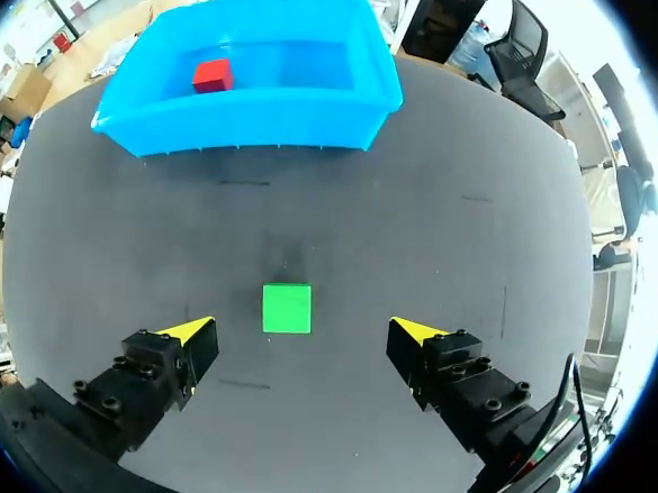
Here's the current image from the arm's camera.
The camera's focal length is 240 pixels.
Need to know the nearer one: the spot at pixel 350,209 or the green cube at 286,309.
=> the green cube at 286,309
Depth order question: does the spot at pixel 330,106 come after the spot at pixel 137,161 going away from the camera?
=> nope
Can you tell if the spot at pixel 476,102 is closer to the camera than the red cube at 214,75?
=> nope
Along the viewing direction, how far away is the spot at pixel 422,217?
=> 7.2in
